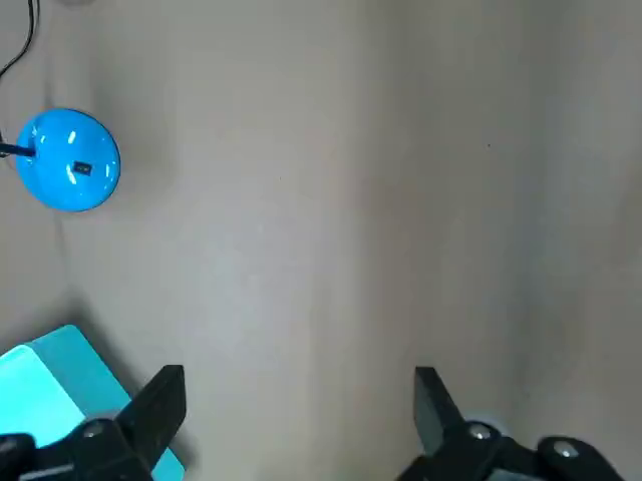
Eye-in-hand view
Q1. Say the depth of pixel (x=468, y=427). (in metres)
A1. Its depth is about 0.098 m.

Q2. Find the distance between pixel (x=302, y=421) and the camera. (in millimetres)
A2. That's 624 mm.

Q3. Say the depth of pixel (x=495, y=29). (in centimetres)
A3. That's 52.9 cm.

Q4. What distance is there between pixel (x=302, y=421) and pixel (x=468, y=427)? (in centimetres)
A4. 58.1 cm

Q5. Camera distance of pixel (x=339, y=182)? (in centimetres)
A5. About 56.2 cm.

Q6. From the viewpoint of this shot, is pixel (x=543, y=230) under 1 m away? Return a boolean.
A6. true

